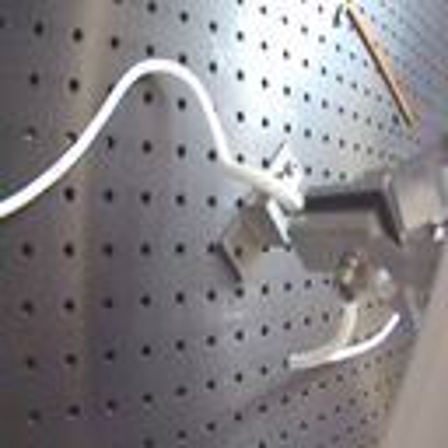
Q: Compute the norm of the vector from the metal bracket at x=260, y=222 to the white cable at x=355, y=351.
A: 16.5cm
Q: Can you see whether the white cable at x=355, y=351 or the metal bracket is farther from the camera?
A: The white cable
